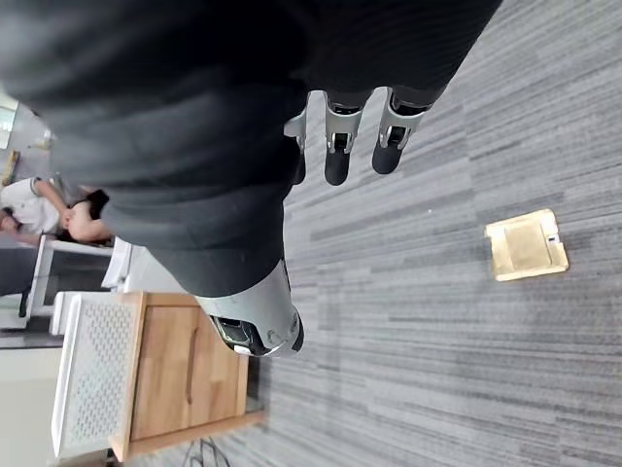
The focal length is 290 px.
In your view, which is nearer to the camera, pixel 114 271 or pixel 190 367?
pixel 190 367

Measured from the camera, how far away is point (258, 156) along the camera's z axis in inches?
2.50

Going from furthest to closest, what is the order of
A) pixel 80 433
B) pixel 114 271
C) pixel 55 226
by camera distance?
1. pixel 55 226
2. pixel 114 271
3. pixel 80 433

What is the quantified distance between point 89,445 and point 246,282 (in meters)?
0.871

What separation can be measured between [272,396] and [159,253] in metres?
0.943

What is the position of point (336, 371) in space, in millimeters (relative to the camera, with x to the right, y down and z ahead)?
(88, 335, 774)

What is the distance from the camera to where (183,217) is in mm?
71

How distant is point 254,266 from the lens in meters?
0.093

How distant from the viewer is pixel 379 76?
7.1cm

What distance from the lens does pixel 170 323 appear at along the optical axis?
834 millimetres

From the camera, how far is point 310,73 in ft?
0.205

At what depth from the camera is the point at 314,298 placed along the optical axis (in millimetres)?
845

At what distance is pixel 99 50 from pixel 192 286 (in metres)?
0.070

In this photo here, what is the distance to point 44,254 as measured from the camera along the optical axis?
5.384ft

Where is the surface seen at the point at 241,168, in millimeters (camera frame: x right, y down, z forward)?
(-13, -16, 64)

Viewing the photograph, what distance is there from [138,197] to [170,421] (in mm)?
935

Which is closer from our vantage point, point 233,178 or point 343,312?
point 233,178

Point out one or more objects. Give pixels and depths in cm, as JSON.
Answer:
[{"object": "basket", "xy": [90, 370], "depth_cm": 70.1}]
